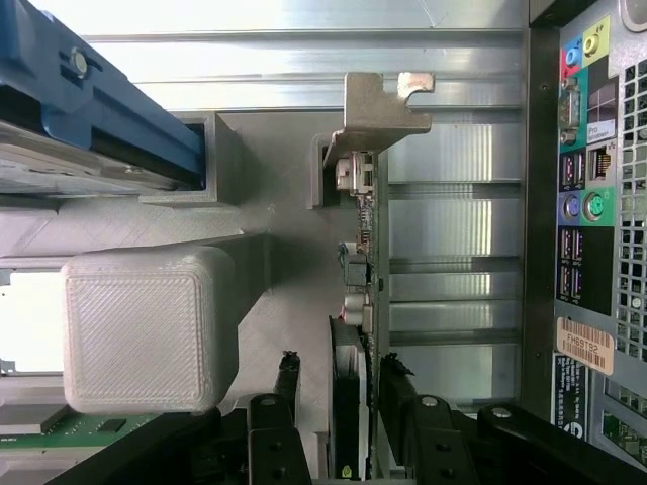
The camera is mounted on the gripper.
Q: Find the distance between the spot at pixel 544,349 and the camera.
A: roughly 200 mm
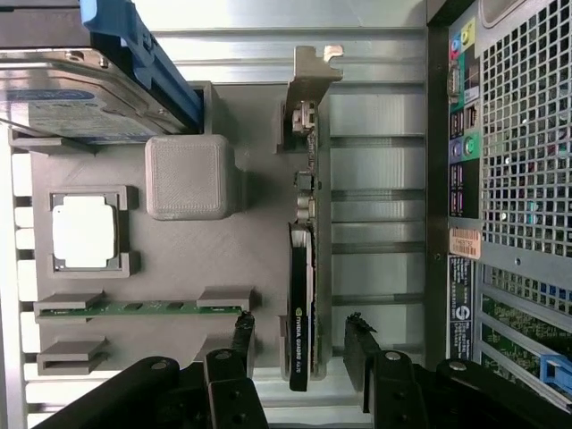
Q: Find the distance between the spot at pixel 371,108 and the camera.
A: roughly 260 mm
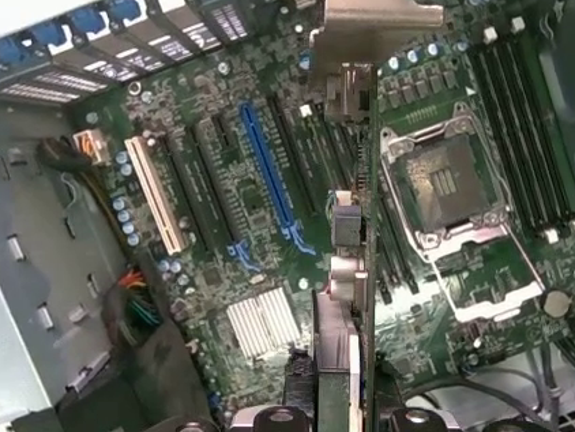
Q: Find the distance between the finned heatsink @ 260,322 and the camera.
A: roughly 394 mm
